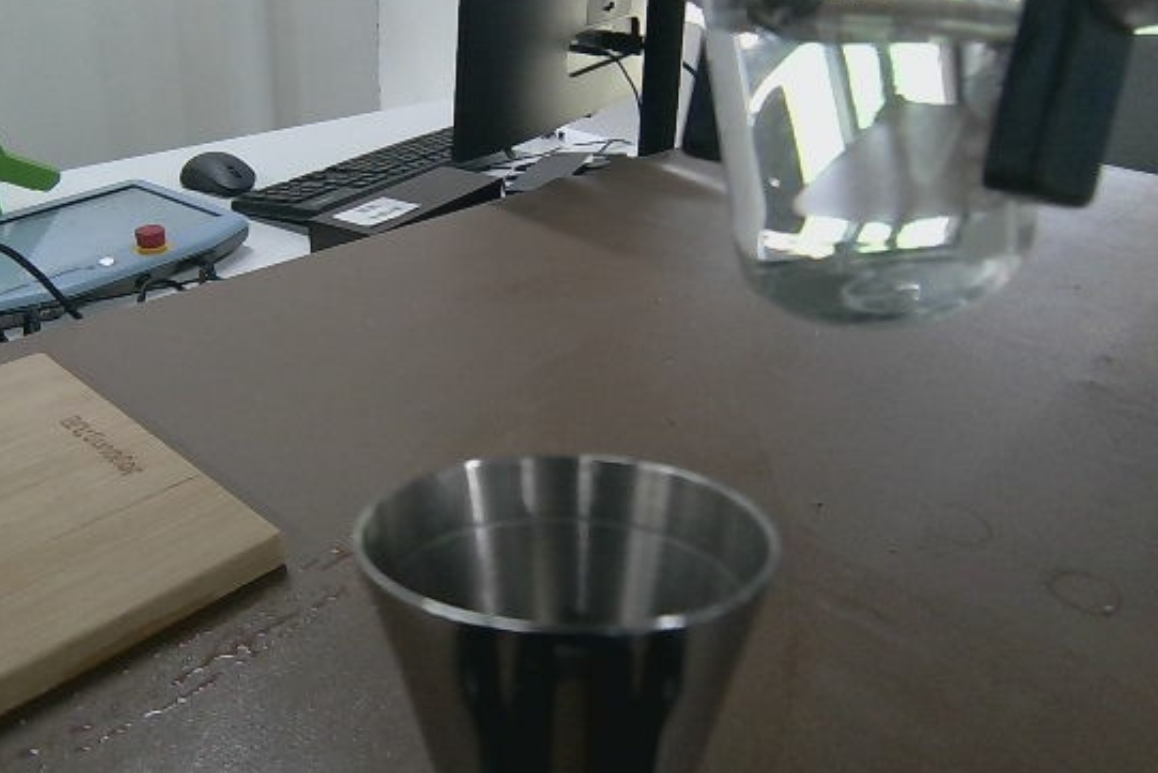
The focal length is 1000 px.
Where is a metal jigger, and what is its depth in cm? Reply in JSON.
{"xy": [566, 598], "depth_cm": 13.3}
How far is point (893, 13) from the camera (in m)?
0.167
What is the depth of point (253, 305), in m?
0.684
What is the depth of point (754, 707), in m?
0.364
